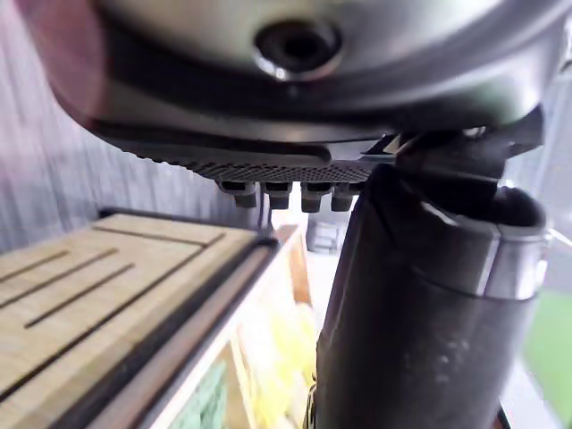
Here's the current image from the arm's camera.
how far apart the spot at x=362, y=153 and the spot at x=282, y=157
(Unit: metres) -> 0.018 m
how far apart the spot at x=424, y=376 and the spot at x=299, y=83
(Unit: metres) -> 0.058 m
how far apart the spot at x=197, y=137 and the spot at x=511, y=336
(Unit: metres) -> 0.070 m
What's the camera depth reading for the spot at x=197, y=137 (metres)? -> 0.056 m
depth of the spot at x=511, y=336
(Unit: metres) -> 0.046 m
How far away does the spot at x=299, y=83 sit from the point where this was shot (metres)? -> 0.043 m
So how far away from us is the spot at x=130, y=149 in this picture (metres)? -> 0.061 m
